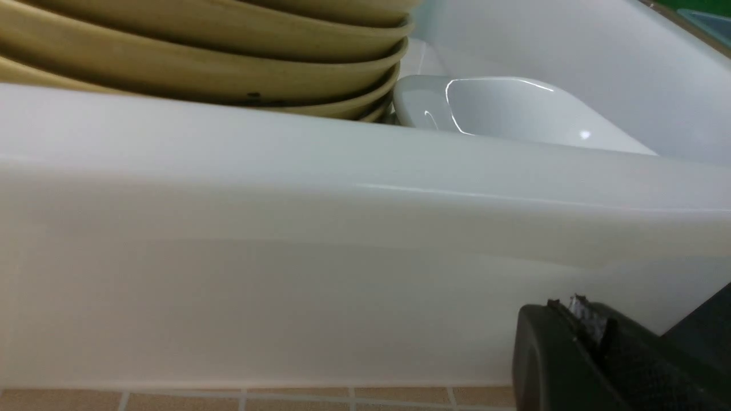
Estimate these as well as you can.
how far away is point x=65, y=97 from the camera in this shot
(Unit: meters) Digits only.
0.113
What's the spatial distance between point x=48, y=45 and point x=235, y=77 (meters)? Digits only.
0.054
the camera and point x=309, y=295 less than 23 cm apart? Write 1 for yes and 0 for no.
1
